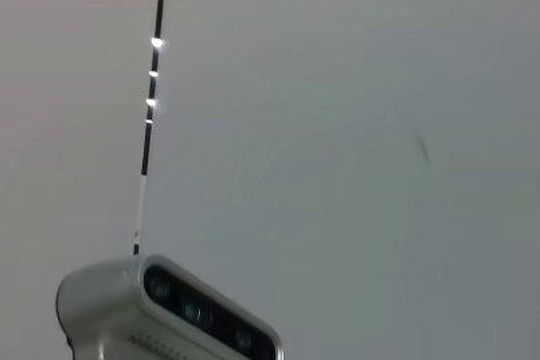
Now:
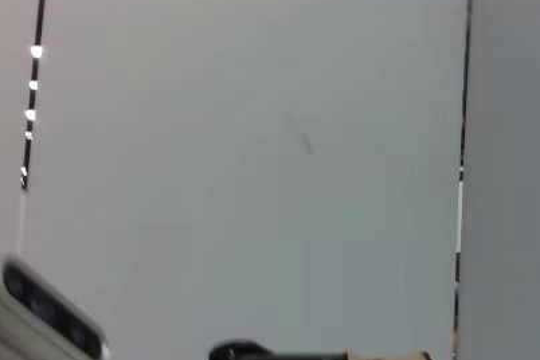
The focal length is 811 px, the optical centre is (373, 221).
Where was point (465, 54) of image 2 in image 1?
out of view
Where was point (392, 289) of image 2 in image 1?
[515, 304]
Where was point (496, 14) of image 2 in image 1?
out of view
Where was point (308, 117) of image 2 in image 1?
[425, 126]
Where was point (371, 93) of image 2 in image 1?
[491, 98]
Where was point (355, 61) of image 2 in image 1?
[474, 65]
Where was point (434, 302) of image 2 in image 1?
out of view
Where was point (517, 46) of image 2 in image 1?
out of view
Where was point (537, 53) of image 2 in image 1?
out of view
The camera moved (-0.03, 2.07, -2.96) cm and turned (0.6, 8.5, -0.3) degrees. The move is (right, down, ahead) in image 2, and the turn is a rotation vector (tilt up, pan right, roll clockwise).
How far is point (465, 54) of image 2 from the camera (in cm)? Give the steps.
Same point in image 1: out of view, so can't triangulate
Depth by eye ≈ 89.1 cm
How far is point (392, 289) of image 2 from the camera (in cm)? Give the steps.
Same point in image 1: (515, 304)
Lens distortion: small
Corrected for the turn = (515, 304) rotated by (-0.6, -8.5, 0.3) degrees = (393, 312)
Parallax in y = 312 - 289 = 23 px
Pixels from centre = 312 - 221 = 91 px
Depth = (focal length · move down - pixels from centre · move ahead) / parallax = (811 · 2.07 - 91 · (-2.96)) / 23 = (1678.77 - (-269.36)) / 23 = 1948.13 / 23 = 84.7 cm
